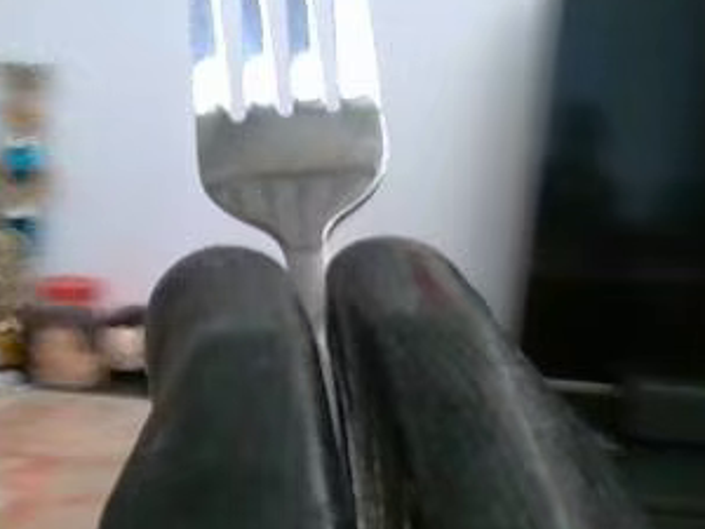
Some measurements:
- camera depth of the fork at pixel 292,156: 0.112 m
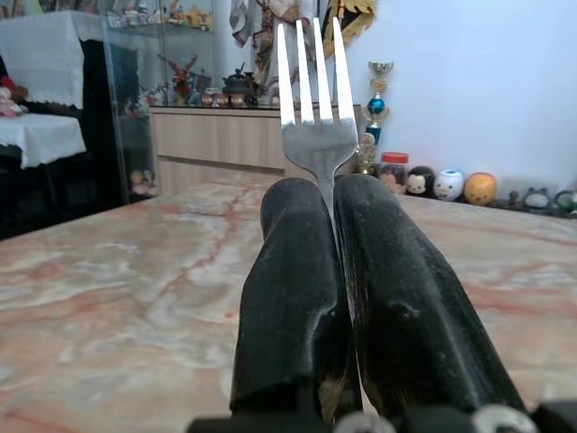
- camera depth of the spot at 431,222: 0.692 m
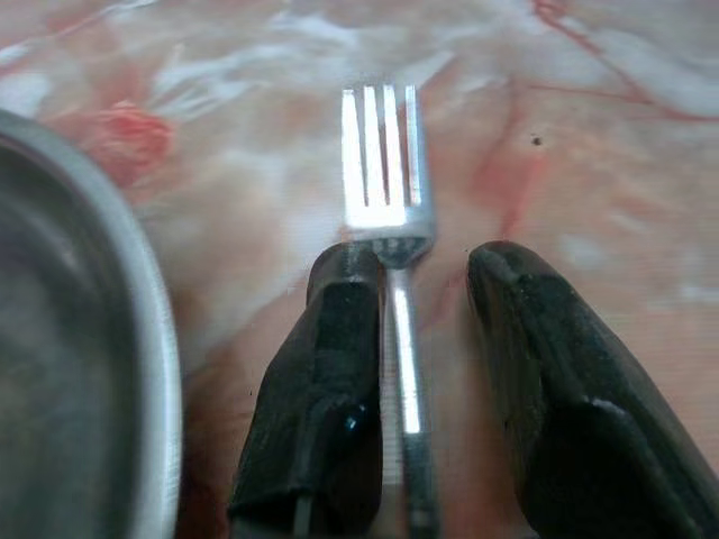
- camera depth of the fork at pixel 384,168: 0.126 m
